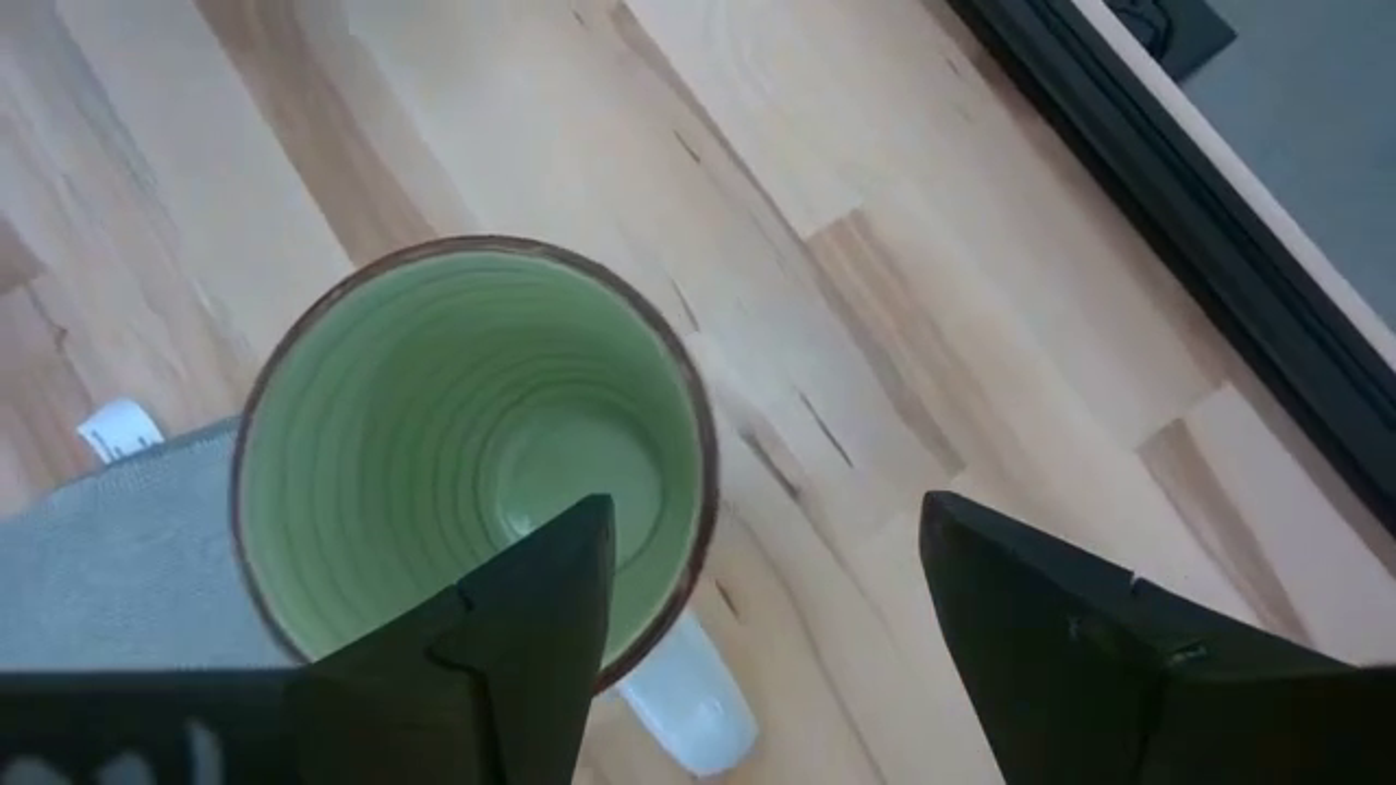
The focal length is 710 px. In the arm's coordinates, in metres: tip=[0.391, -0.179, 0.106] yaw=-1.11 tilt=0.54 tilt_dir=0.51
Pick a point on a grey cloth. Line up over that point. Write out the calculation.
Grey cloth: pixel (123, 592)
Going straight down, the gripper lands at: (744, 523)
Offset right in the image ≈ -0.188 m
Offset up in the image ≈ -0.021 m
Image right, in the arm's axes = (cos(yaw), sin(yaw)) = (cos(-1.11), sin(-1.11)) = (0.445, -0.896)
Image up, in the arm's axes = (-sin(yaw), cos(yaw)) = (0.896, 0.445)
Move = offset right * image right + offset up * image up = -0.188 * (0.445, -0.896) + (-0.021) * (0.896, 0.445) = (-0.102, 0.159) m
Goal = tip + move = (0.391, -0.179) + (-0.102, 0.159) = (0.289, -0.020) m
Distance to move = sqrt((-0.102)^2 + 0.159^2) = 0.189 m
Lined up already (within 0.02 m)? 0.189 >= 0.02, so no
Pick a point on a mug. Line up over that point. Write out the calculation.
Mug: pixel (476, 391)
Going straight down, the gripper lands at: (744, 523)
Offset right in the image ≈ -0.071 m
Offset up in the image ≈ 0.034 m
Image right, in the arm's axes = (cos(yaw), sin(yaw)) = (cos(-1.11), sin(-1.11)) = (0.445, -0.896)
Image up, in the arm's axes = (-sin(yaw), cos(yaw)) = (0.896, 0.445)
Move = offset right * image right + offset up * image up = -0.071 * (0.445, -0.896) + 0.034 * (0.896, 0.445) = (-0.001, 0.079) m
Goal = tip + move = (0.391, -0.179) + (-0.001, 0.079) = (0.390, -0.100) m
Distance to move = sqrt((-0.001)^2 + 0.079^2) = 0.079 m
Lined up already (within 0.02 m)? 0.079 >= 0.02, so no
